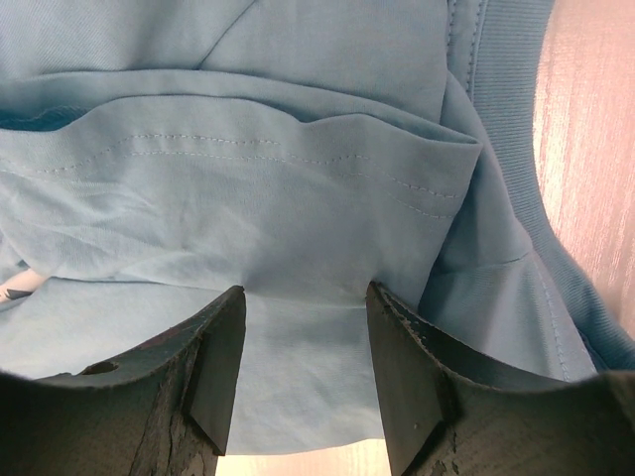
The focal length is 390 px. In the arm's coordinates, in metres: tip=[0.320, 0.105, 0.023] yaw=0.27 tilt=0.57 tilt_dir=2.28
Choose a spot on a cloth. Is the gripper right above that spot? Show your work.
Cloth: pixel (299, 198)
Spot straight below the gripper: (307, 294)
Offset right in the image ≈ -0.002 m
Offset up in the image ≈ 0.038 m
Image right, in the arm's axes = (cos(yaw), sin(yaw)) = (cos(0.27), sin(0.27)) = (0.964, 0.267)
Image up, in the arm's axes = (-sin(yaw), cos(yaw)) = (-0.267, 0.964)
Move = offset right × image right + offset up × image up = -0.002 × (0.964, 0.267) + 0.038 × (-0.267, 0.964) = (-0.012, 0.036) m
New position = tip + move = (0.320, 0.105) + (-0.012, 0.036) = (0.308, 0.141) m
Distance to move = √((-0.012)² + 0.036²) = 0.038 m
Lined up (within 0.02 m)? 0.038 ≥ 0.02, so no
